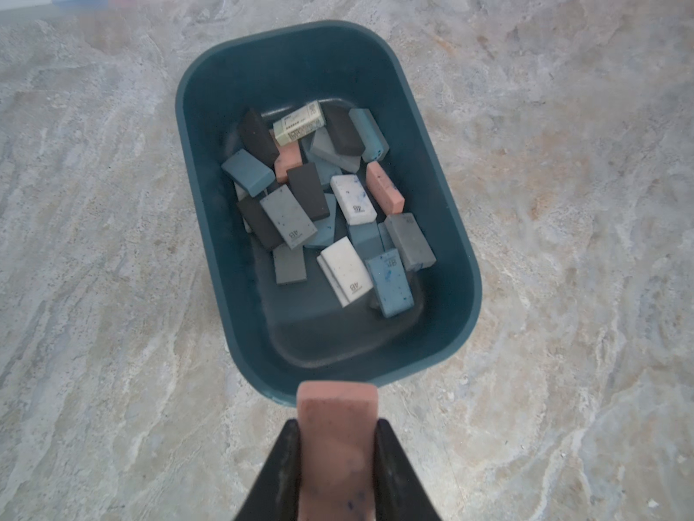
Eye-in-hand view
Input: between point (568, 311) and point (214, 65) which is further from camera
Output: point (568, 311)
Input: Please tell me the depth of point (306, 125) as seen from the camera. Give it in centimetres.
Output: 24.0
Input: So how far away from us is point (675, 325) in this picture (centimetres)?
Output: 26.8
